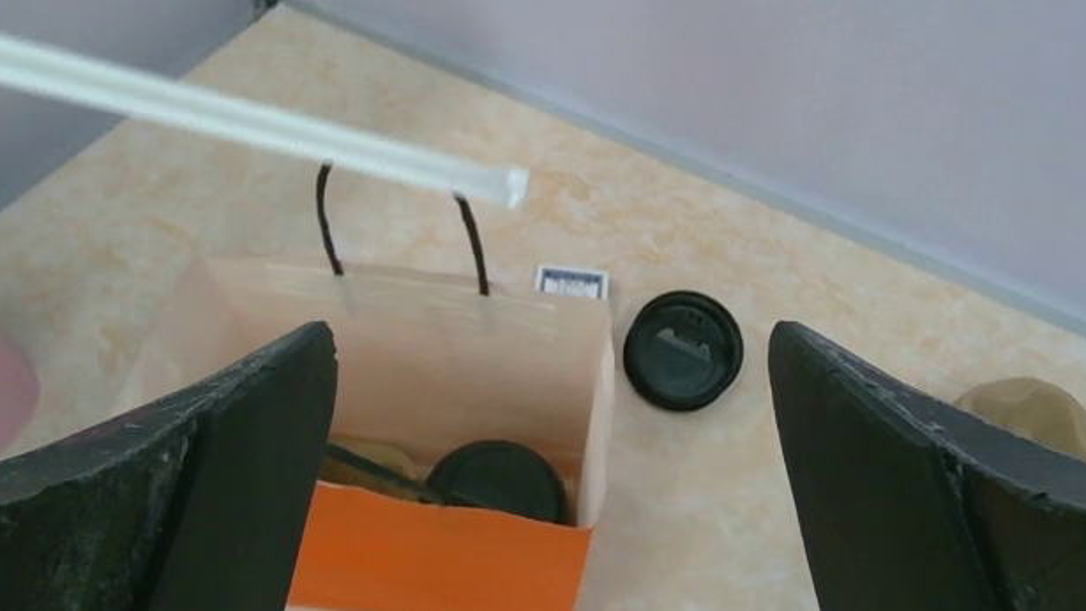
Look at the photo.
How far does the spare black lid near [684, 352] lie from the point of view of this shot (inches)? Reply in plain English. In camera coordinates, the spare black lid near [684, 352] has a depth of 24.6 in.
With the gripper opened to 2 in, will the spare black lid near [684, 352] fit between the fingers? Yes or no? no
